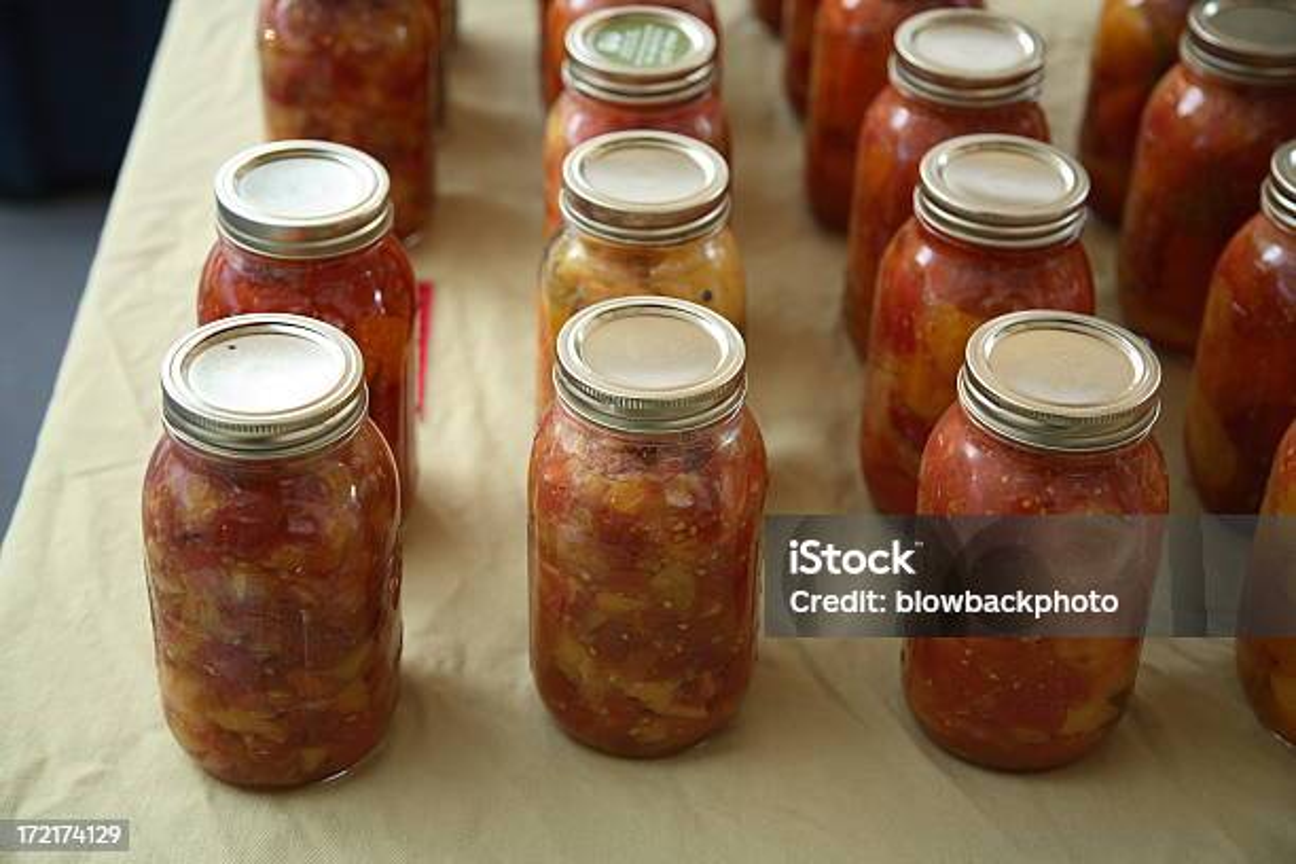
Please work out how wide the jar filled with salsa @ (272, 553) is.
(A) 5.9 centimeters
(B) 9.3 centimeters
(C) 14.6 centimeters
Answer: B
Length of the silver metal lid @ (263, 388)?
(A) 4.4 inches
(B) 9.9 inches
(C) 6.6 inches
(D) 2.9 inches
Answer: D
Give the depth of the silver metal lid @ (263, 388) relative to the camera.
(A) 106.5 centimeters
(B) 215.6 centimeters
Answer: A
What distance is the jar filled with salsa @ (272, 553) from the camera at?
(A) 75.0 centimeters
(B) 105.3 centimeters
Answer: B
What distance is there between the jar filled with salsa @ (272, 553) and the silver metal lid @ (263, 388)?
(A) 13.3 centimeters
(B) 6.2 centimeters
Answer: B
